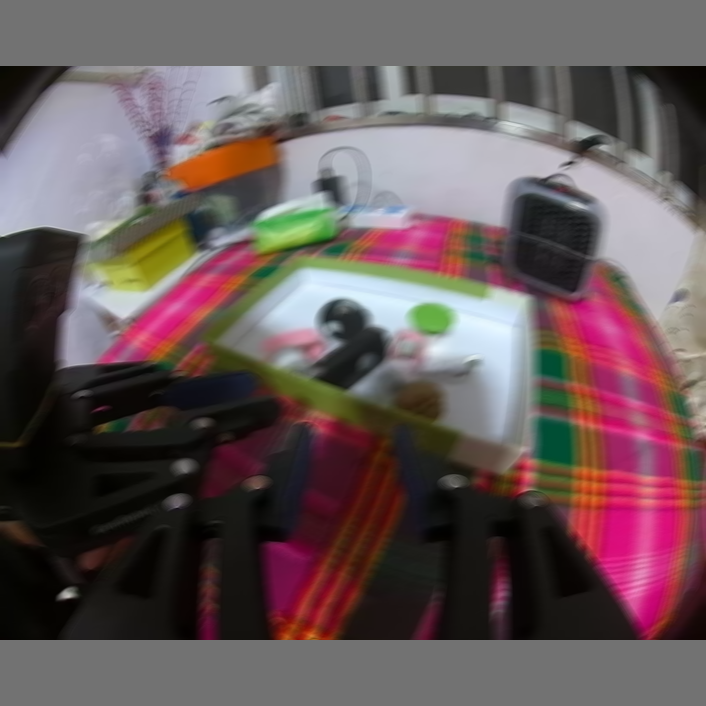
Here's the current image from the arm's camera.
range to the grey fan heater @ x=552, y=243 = 8.3 in
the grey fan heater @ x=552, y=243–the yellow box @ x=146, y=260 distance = 24.5 in
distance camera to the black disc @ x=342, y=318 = 8.8 in
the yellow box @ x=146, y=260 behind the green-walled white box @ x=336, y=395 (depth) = 8.8 in
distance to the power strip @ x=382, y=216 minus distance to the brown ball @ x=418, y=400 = 10.1 in
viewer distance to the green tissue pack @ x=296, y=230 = 14.9 in
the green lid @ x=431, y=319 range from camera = 7.6 in
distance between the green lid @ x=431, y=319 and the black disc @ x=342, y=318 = 2.9 in
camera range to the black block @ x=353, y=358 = 7.0 in
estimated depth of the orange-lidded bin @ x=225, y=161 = 15.7 in
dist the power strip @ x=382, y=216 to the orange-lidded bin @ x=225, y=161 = 13.9 in
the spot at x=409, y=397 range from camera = 6.0 in
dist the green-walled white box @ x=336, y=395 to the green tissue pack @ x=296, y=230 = 12.9 in
